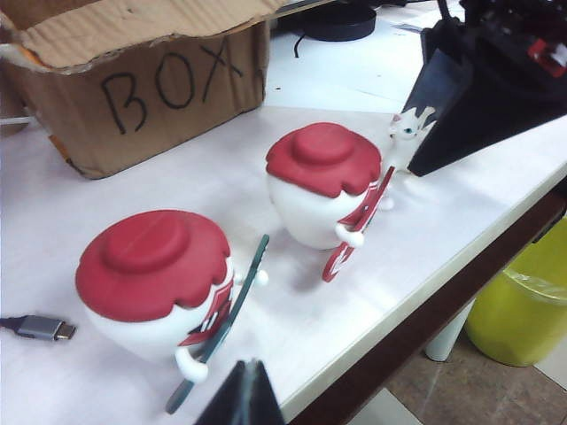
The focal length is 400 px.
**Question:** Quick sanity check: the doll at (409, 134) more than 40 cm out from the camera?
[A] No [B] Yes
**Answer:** [A]

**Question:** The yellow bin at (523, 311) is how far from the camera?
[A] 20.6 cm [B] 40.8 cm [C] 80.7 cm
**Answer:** [C]

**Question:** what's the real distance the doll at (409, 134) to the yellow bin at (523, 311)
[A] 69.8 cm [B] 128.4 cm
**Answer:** [A]

